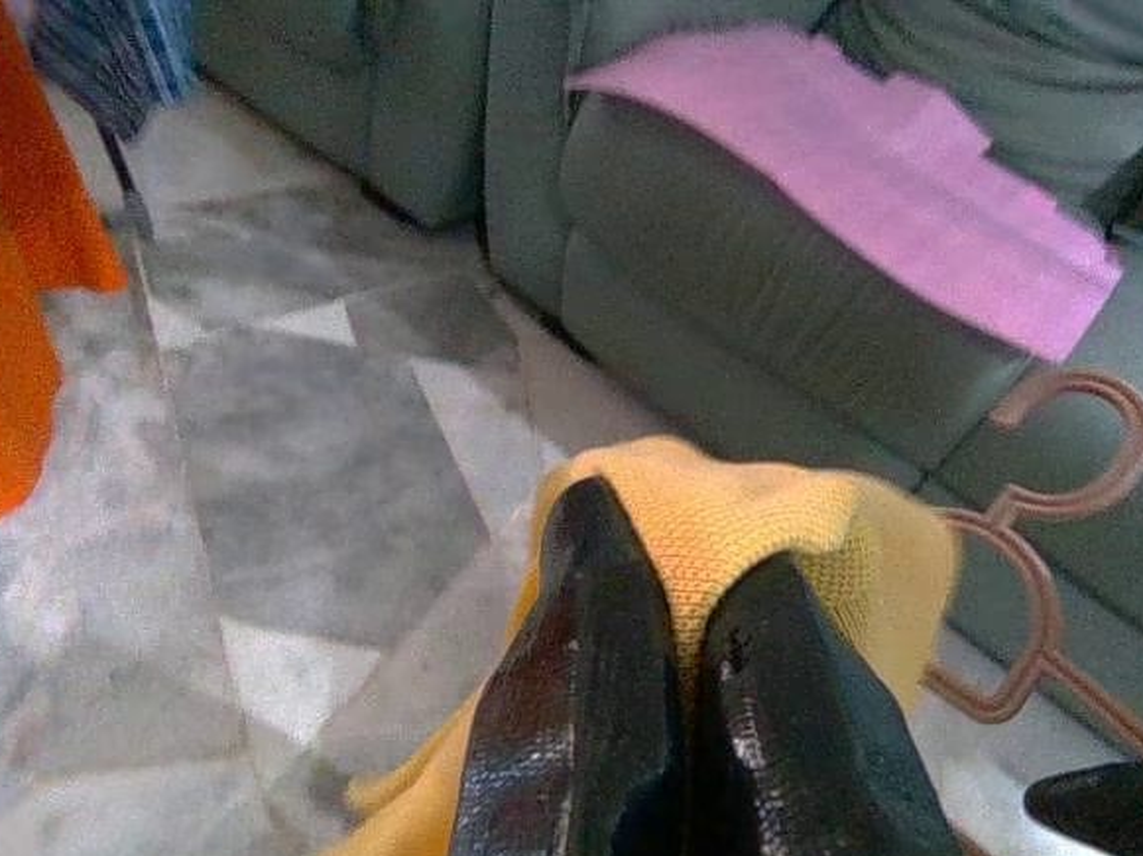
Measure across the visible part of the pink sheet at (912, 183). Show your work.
True size ≈ 58.2 cm
Endpoints: (665, 35), (1104, 298)
Size in pixels = √((1104 − 665)² + (298 − 35)²) = 512 px
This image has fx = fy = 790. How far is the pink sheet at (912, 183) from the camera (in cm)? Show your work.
Distance = focal length × true size / size in pixels = 790 × 58.2 / 512 = 89.8 cm
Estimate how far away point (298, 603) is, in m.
0.85
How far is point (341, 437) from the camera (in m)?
1.01
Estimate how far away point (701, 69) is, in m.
0.91
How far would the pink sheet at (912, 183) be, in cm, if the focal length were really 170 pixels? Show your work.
Distance = focal length × true size / size in pixels = 170 × 58.2 / 512 = 19.3 cm
